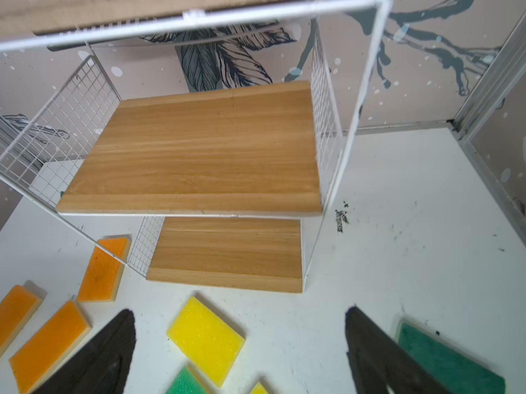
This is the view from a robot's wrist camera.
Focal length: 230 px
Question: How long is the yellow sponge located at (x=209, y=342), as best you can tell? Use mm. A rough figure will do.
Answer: 113 mm

